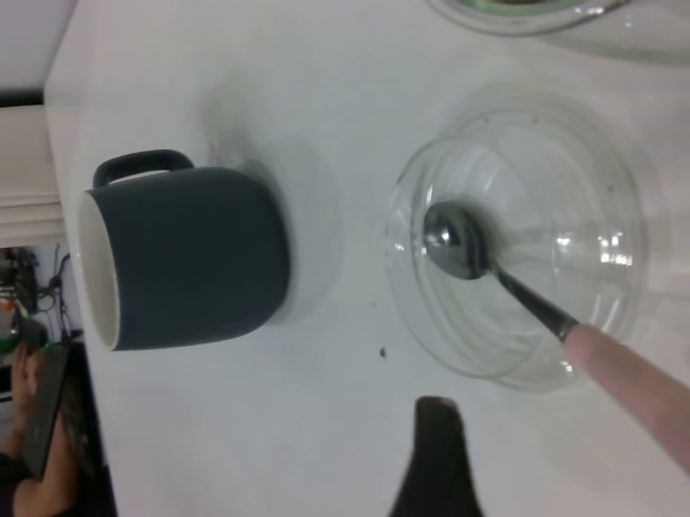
Q1. Need the closer of pixel [438, 120] and pixel [388, 411] to the camera.
(a) pixel [438, 120] (b) pixel [388, 411]
A1. (a)

Q2. Need the closer of pixel [612, 480] and pixel [292, 319] to the camera.
(a) pixel [292, 319] (b) pixel [612, 480]
A2. (b)

Q3. Need the closer of pixel [150, 101] and pixel [512, 164] to the camera.
(a) pixel [512, 164] (b) pixel [150, 101]
A3. (a)

Q4. What's the distance from my viewpoint to pixel [212, 235]?
(a) 0.307 m (b) 0.176 m
A4. (a)

